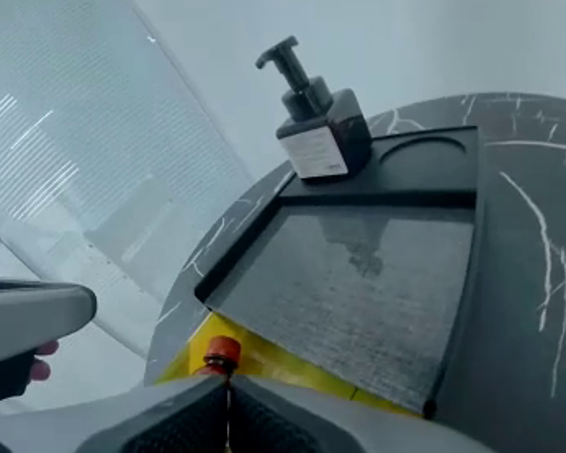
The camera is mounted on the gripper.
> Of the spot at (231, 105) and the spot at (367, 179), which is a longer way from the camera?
The spot at (231, 105)
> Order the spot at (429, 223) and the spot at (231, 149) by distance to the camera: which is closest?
The spot at (429, 223)
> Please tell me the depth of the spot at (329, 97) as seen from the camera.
About 9.1 in
